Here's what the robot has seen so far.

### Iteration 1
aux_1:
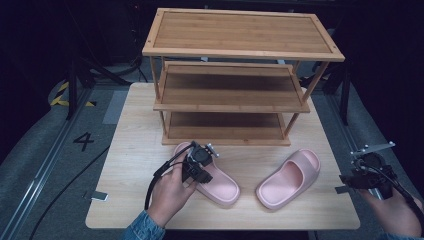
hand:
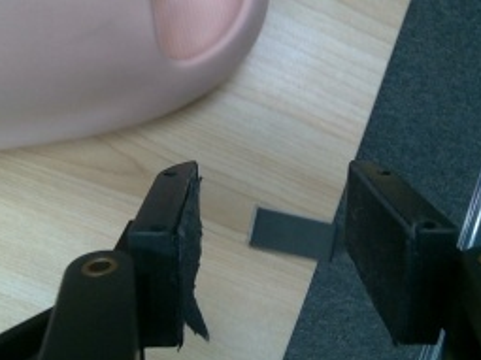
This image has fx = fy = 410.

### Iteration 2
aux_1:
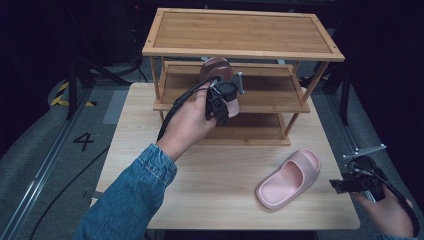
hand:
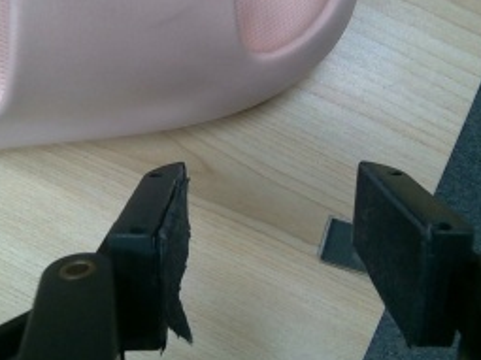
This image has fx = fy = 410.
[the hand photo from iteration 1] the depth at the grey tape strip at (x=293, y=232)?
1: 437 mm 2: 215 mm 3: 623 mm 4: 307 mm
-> 2
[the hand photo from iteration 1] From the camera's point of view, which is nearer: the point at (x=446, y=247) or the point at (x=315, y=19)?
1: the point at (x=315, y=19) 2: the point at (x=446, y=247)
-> 2
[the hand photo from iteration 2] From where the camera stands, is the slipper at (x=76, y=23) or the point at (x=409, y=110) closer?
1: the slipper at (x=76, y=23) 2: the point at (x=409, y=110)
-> 1
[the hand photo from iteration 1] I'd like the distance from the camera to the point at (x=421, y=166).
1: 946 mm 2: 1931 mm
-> 1
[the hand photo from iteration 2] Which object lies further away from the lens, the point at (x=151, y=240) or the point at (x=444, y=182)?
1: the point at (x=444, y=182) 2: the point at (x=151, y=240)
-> 1
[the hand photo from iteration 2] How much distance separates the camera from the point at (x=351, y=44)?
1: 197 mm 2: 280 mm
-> 1
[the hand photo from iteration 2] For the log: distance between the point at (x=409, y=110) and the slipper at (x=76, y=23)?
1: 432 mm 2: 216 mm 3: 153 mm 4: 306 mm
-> 3
